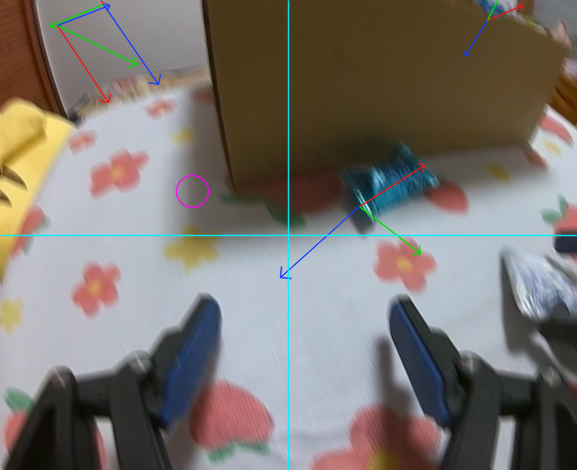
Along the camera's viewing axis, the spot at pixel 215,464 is 0.093 m out.
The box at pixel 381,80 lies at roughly 0.149 m from the camera.
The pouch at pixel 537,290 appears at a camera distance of 0.115 m.
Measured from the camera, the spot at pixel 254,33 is 0.114 m away.
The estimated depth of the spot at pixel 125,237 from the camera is 0.168 m.
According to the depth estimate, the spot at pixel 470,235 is 0.163 m from the camera.
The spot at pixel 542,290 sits 0.113 m from the camera.
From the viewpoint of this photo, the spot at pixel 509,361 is 0.111 m away.
